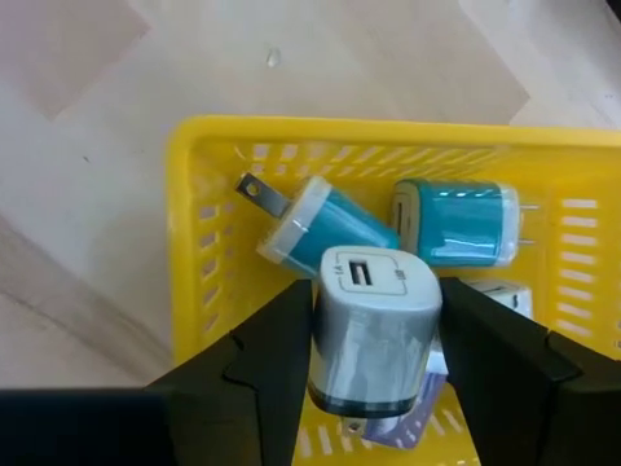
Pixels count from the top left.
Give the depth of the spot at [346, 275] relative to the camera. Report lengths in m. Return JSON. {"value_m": 0.098}
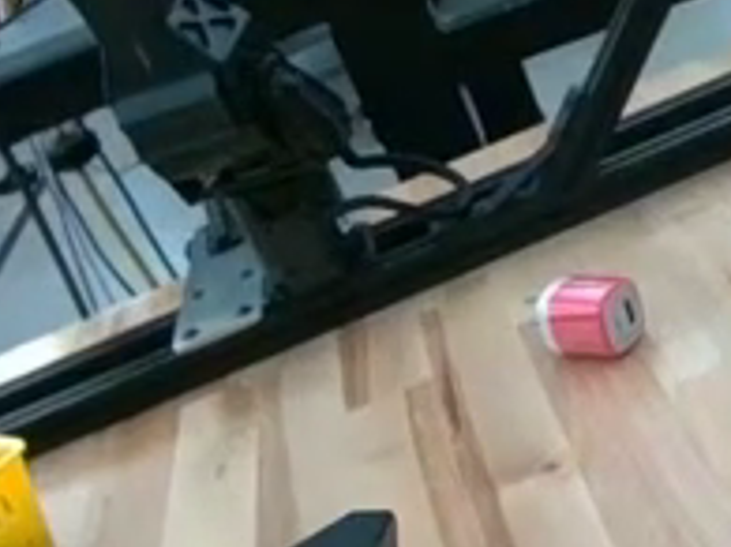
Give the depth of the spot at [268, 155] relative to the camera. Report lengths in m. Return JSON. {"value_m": 0.623}
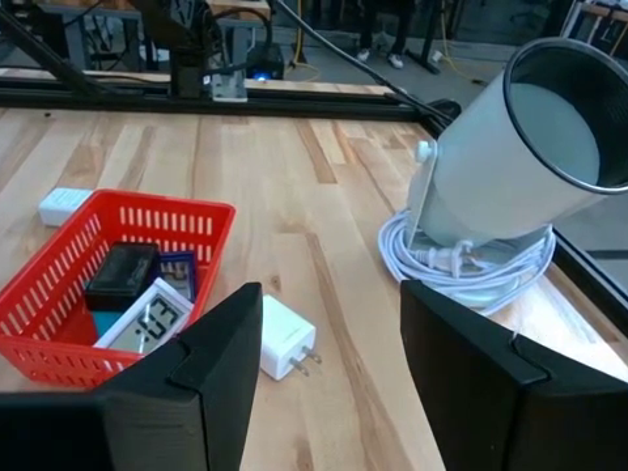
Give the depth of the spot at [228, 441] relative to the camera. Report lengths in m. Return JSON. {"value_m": 0.074}
